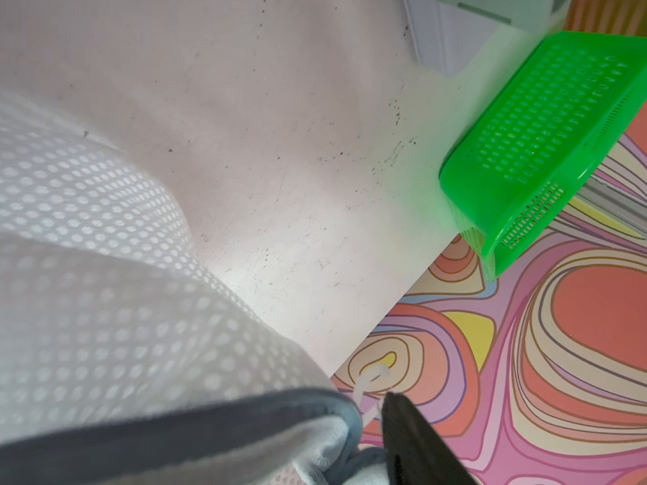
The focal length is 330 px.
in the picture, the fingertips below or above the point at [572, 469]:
above
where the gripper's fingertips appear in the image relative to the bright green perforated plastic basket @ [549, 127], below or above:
below
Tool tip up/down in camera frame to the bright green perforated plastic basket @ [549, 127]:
up
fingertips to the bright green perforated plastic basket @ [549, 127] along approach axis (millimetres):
258
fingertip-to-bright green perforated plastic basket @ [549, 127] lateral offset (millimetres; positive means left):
-244
